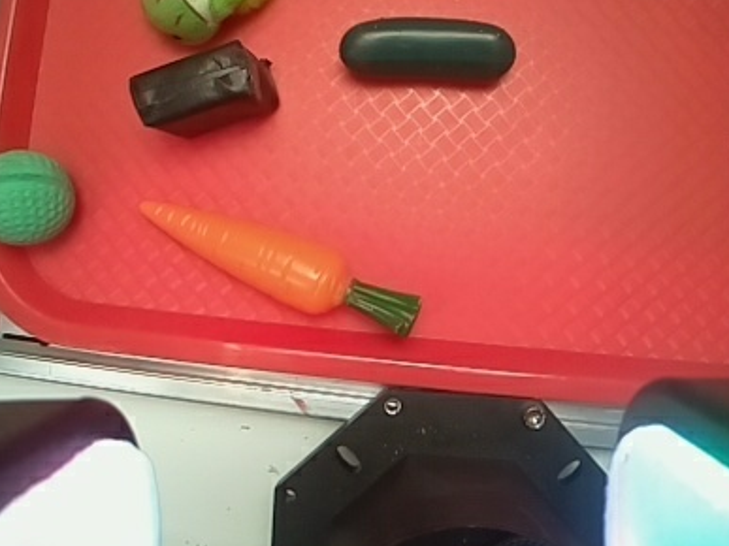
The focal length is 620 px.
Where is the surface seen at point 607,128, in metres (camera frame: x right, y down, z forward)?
(0.111, -0.065, 0.277)

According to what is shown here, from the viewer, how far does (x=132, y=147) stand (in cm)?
28.3

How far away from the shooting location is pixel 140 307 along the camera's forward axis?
0.932 ft

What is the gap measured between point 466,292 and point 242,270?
0.10 metres

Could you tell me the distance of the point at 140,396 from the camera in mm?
283

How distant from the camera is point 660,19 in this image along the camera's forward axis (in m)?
0.27

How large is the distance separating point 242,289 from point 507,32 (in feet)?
0.53

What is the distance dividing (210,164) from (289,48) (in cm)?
6.6

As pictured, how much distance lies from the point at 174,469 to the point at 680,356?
234 millimetres

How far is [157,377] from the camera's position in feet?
0.92

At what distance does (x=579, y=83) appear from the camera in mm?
276

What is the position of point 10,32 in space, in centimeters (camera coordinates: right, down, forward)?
(-16.3, -10.9, 26.8)

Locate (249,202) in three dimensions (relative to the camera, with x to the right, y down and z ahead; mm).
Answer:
(-53, -32, 283)

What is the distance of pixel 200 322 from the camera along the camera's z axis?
0.28 m

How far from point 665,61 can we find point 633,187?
0.200 ft

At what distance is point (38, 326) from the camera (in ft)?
0.88

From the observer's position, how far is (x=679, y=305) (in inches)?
10.94

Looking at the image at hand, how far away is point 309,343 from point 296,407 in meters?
0.03
